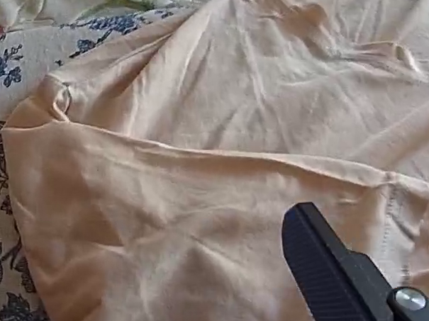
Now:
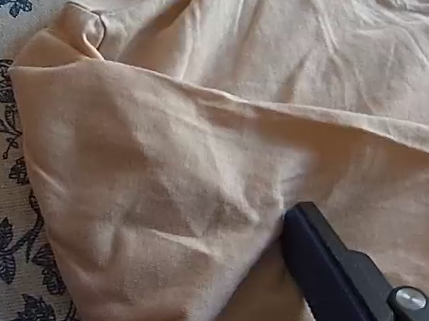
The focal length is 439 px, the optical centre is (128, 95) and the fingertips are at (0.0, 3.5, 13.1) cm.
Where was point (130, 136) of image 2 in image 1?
[79, 176]
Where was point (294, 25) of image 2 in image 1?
[228, 83]
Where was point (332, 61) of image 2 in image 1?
[258, 112]
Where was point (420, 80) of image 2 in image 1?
[341, 121]
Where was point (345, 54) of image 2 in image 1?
[271, 105]
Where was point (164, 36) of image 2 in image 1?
[118, 100]
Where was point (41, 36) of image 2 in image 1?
[25, 103]
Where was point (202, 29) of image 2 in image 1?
[147, 93]
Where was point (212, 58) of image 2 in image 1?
[157, 114]
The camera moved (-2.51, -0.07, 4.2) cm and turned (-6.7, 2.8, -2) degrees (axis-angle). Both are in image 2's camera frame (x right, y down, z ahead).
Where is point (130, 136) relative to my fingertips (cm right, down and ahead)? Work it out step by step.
Match in image 1: (79, 176)
Lens distortion: small
Without the rotation = (79, 176) rotated by (6.7, -2.8, 2) degrees = (56, 122)
Parallax in x = 56 - 130 = -74 px
Pixels from centre = 56 - 128 = -72 px
Depth = (focal length * move right - pixels from centre * move ahead) / parallax = (439 * (-2.51) - (-72) * 4.2) / (-74) = (-1101.89 - (-302.4)) / (-74) = -799.49 / (-74) = 10.8 cm
Right of the camera = (x - centre x) * depth / focal length = (130 - 128) * 10.8 / 439 = 0.0 cm
Down from the camera = (y - centre y) * depth / focal length = (136 - 95) * 10.8 / 439 = 1.0 cm
From the fingertips = (right, down, depth) - fingertips = (0.0, 1.0, 10.8) - (0.0, 3.5, 13.1) = (0.0, -2.5, -2.3) cm
Would closing now pinch that exact spot? no
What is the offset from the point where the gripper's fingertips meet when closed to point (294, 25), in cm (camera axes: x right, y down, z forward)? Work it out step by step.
Match in image 1: (228, 83)
Lens distortion: too large to triangulate
Depth by eye ~ 15.3 cm
Right of the camera ~ 6.2 cm
Down from the camera ~ -2.6 cm
From the fingertips = (right, down, depth) - fingertips = (6.2, -2.6, 15.3) - (0.0, 3.5, 13.1) = (6.2, -6.1, 2.2) cm
Would closing now pinch that exact spot? no
